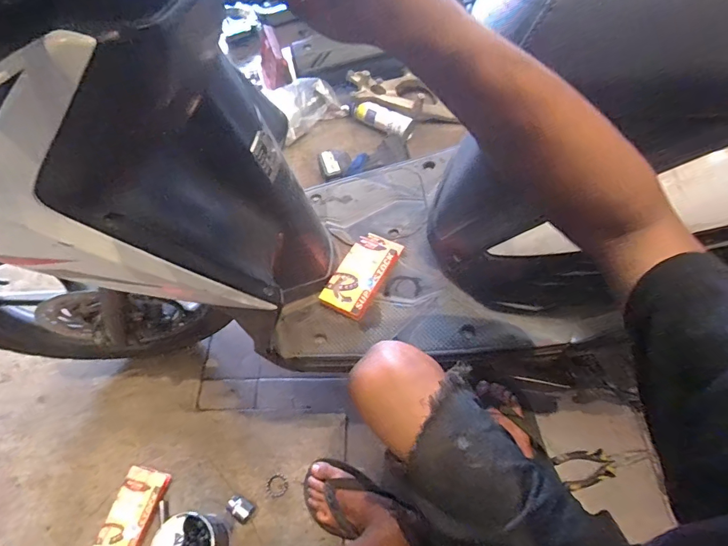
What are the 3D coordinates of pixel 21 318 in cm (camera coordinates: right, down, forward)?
(-62.0, 8.1, 75.7)

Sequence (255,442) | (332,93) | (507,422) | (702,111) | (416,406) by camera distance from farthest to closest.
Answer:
(332,93)
(255,442)
(507,422)
(702,111)
(416,406)

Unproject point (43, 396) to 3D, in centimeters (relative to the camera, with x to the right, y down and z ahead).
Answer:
(-74.2, 28.6, 96.9)

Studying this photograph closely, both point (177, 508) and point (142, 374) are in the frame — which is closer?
point (177, 508)

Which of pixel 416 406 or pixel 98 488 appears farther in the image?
pixel 98 488

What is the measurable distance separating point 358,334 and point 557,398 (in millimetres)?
542

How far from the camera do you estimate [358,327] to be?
67.2 centimetres

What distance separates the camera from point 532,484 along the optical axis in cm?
47.3

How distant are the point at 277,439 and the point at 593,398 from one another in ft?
2.253

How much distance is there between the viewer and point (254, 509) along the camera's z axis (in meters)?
0.818

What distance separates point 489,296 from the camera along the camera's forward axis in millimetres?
625

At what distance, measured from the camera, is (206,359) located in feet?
3.290

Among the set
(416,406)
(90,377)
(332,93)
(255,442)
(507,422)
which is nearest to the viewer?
(416,406)

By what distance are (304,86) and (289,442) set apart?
3.754 ft

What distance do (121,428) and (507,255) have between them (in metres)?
0.904

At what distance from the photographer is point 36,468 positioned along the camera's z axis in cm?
89.1

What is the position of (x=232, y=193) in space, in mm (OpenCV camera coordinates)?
(-150, -90, 477)

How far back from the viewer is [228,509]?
2.635ft

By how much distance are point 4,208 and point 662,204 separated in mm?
476

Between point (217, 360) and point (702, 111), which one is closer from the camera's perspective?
point (702, 111)

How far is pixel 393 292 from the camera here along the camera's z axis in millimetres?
689

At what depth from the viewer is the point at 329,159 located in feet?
4.063

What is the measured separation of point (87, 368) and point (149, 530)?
0.408 metres
